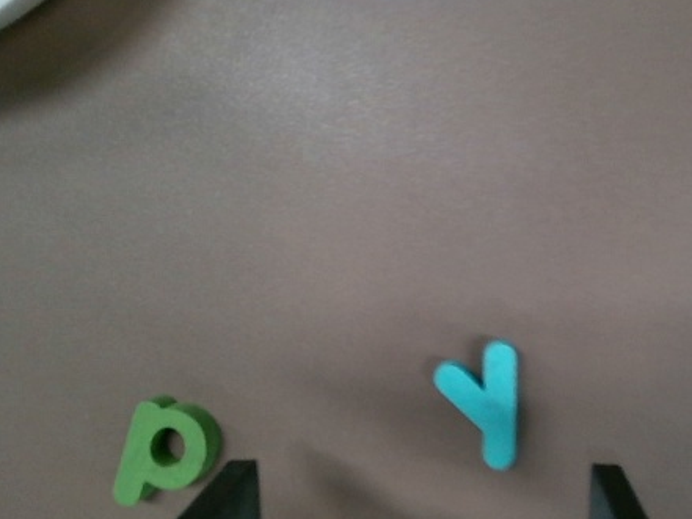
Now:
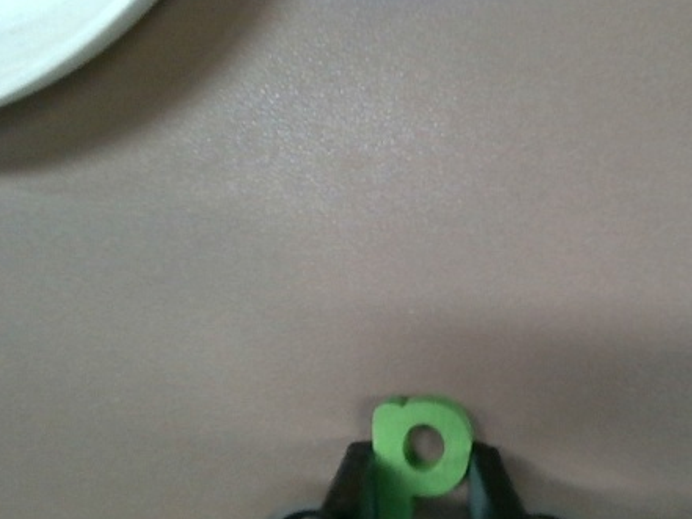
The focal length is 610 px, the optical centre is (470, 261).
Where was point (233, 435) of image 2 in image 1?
[20, 394]
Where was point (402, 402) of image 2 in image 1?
[164, 404]
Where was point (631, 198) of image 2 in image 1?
[394, 281]
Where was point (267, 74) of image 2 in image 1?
[117, 97]
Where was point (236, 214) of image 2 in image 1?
[64, 209]
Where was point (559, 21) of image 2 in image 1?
[370, 115]
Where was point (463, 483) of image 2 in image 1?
[200, 483]
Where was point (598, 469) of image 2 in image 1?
[313, 500]
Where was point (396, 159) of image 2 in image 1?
[207, 197]
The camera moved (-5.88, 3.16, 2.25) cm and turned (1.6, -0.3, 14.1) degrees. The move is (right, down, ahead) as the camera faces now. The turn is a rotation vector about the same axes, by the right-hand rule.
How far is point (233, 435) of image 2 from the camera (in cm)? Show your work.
Match in image 1: (20, 394)
Lens distortion: small
Without the rotation = (20, 394) rotated by (-1.6, 0.3, -14.1) degrees = (69, 517)
Shift in x = 69 - 233 = -164 px
Pixels from centre = 69 - 470 = -401 px
Depth = (focal length * move right - pixels from centre * move ahead) / shift = (610 * (-5.88) - (-401) * 2.25) / (-164) = (-3586.8 - (-902.25)) / (-164) = -2684.55 / (-164) = 16.4 cm
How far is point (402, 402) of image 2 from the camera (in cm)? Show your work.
Match in image 1: (164, 404)
Lens distortion: small
Without the rotation = (164, 404) rotated by (-1.6, 0.3, -14.1) degrees = (212, 492)
Shift in x = 212 - 402 = -190 px
Pixels from centre = 212 - 470 = -258 px
Depth = (focal length * move right - pixels from centre * move ahead) / shift = (610 * (-5.88) - (-258) * 2.25) / (-190) = (-3586.8 - (-580.5)) / (-190) = -3006.3 / (-190) = 15.8 cm
